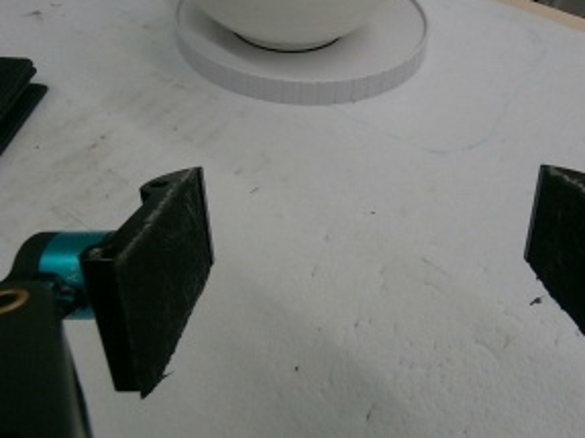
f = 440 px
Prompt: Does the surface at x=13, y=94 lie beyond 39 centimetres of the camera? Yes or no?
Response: no

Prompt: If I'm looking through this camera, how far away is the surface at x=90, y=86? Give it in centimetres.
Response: 26.0 centimetres

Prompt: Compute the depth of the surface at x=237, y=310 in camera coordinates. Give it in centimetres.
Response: 17.0 centimetres

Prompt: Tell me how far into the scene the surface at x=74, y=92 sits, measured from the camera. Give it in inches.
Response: 10.1 inches

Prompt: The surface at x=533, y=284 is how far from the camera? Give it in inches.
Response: 6.9 inches

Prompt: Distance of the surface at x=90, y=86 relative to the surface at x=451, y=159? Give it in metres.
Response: 0.204 metres

